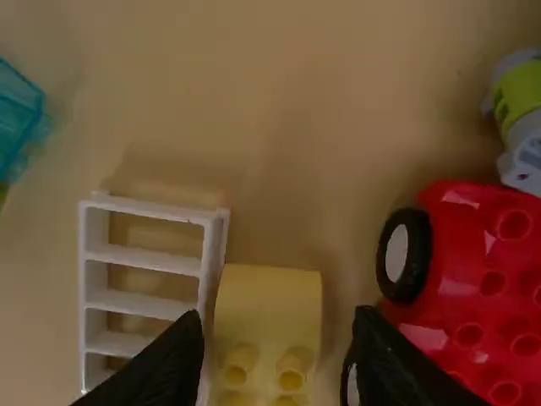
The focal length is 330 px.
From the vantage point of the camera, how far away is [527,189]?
8.0 cm

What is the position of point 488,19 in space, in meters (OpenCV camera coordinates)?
(0.060, -0.053, 0.093)

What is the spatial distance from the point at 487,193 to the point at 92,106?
0.12 metres

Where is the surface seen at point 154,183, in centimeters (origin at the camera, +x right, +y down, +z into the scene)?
(-4.1, -0.8, 10.9)

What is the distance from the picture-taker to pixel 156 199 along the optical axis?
11.0 cm

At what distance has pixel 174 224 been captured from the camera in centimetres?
11.1

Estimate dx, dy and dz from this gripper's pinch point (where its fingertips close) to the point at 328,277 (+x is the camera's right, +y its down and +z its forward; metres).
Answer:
(0.017, -0.009, 0.020)

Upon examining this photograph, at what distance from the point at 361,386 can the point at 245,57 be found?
0.10 m

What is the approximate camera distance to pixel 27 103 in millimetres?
93

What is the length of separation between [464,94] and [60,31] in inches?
4.84

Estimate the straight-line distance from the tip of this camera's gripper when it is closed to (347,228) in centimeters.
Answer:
3.9

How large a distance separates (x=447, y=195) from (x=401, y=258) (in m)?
0.02

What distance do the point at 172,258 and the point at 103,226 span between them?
1.03 inches

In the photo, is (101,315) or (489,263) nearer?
(489,263)

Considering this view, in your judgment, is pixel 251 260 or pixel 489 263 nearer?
pixel 489 263

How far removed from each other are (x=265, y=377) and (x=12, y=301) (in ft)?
0.34

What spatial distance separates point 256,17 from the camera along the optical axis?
9.5cm

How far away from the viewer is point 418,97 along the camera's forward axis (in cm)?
9.9

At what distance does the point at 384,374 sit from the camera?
71 millimetres

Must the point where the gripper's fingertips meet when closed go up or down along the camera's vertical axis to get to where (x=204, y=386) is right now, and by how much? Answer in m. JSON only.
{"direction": "down", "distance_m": 0.020}

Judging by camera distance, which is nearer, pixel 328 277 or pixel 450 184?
pixel 450 184

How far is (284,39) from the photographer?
97 mm

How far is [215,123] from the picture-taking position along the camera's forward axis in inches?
4.07

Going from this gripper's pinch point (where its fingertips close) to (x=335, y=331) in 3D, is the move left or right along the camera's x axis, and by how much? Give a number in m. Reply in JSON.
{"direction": "right", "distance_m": 0.021}

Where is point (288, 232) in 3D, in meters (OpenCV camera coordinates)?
(0.004, 0.009, 0.112)
